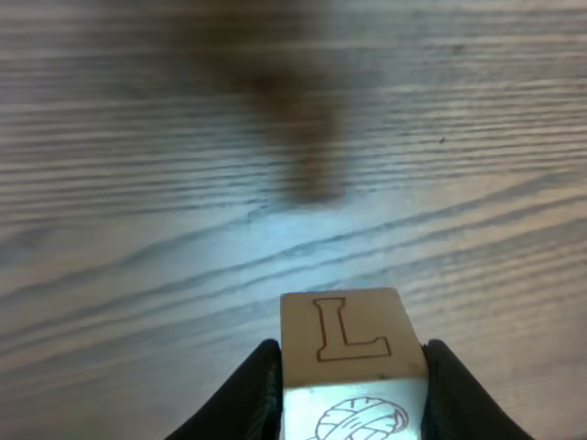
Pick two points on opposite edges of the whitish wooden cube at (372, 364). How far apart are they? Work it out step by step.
Real span ≈ 3.0 cm
Opposite edges: (283, 364), (426, 364)
Span in the image = 426 − 283 = 143 px
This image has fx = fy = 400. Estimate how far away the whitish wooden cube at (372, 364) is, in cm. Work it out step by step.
Depth = focal length × real span / span in the image = 400 × 3.0 / 143 = 8.4 cm
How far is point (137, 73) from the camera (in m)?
0.11
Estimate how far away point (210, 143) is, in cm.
12.3
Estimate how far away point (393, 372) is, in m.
0.08
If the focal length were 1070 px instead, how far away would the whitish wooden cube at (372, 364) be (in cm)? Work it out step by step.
Depth = focal length × real span / span in the image = 1070 × 3.0 / 143 = 22.4 cm
